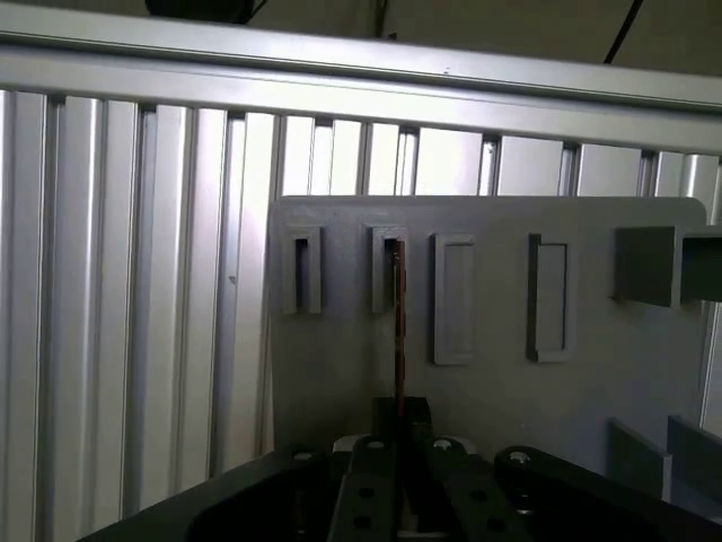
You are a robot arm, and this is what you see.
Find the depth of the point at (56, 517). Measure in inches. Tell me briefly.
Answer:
I'd say 8.2 in.
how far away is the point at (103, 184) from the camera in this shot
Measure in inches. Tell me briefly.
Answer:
7.9 in or so.
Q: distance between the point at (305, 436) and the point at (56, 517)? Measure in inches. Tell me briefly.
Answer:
The distance is about 4.9 in.
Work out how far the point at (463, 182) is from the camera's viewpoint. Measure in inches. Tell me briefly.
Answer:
Depth: 8.2 in.
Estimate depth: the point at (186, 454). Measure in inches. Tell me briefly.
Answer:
Maybe 8.3 in.
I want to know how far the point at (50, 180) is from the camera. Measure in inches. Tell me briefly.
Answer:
About 7.9 in.
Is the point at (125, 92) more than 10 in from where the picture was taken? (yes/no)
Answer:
No.
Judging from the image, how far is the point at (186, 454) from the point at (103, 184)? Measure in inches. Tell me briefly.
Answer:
Approximately 5.2 in.
